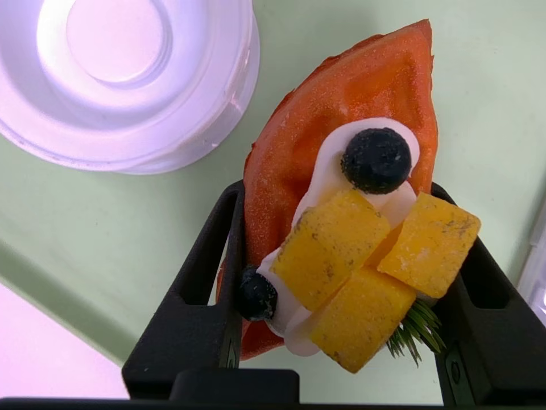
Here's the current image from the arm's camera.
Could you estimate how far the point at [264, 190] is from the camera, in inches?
4.4 in
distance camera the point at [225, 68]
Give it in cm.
12.7 cm
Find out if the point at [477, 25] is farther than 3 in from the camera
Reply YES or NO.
YES
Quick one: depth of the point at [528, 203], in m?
0.158 m
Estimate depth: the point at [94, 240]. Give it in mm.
171 mm
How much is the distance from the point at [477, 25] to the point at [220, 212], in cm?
13.7 cm
